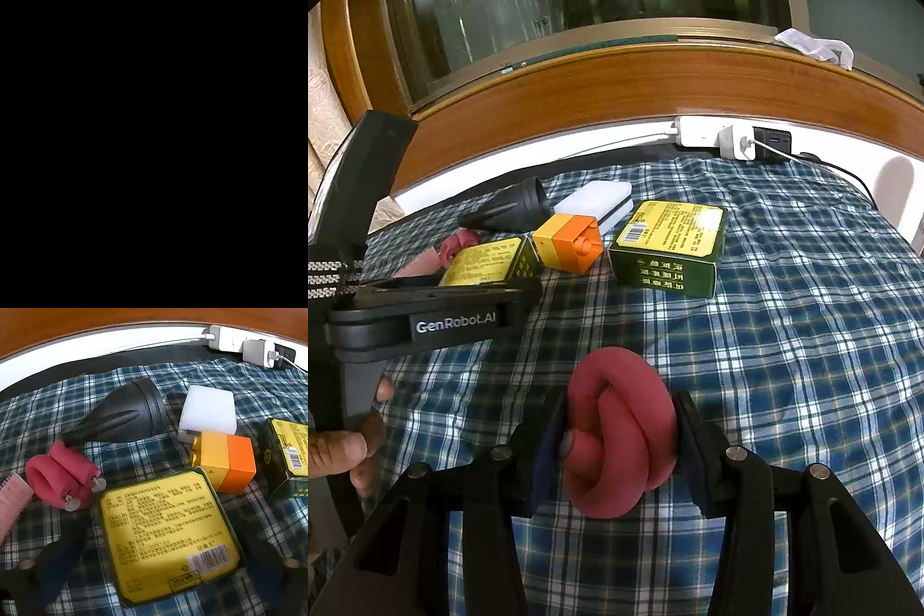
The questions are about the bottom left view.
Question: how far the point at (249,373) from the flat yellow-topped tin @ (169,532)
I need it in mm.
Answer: 285 millimeters

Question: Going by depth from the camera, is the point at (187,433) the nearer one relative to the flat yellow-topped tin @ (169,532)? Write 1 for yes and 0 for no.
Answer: 0

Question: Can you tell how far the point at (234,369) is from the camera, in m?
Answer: 0.266 meters

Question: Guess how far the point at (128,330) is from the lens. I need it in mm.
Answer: 260 millimeters

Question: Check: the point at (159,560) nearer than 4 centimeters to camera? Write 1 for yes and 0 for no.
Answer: 0

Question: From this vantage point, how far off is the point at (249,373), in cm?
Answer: 26.8 centimeters

